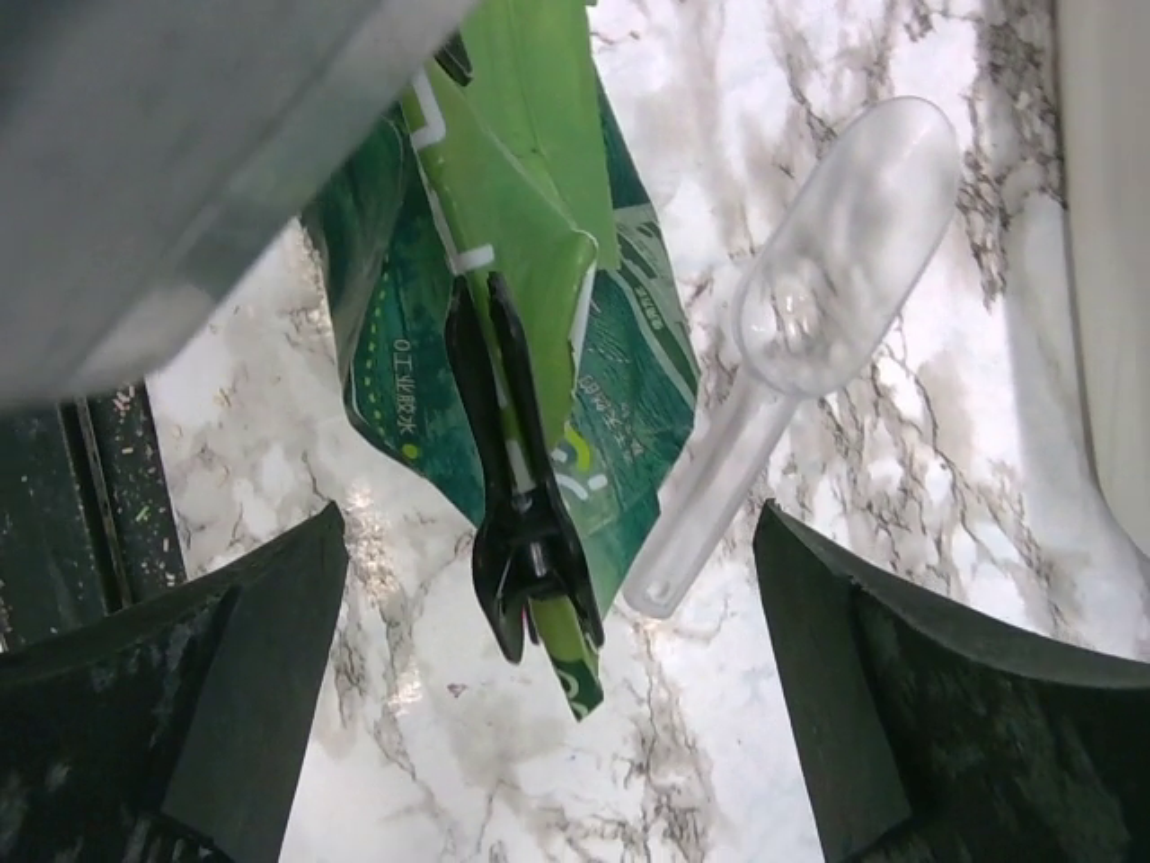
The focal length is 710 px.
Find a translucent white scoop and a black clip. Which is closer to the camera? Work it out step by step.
Translucent white scoop: pixel (820, 295), depth ≈ 31.2 cm
Black clip: pixel (529, 558), depth ≈ 14.5 cm
Compare the depths: 14.5 < 31.2
Answer: black clip
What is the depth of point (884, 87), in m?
0.308
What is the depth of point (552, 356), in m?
0.152
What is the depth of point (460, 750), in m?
0.328
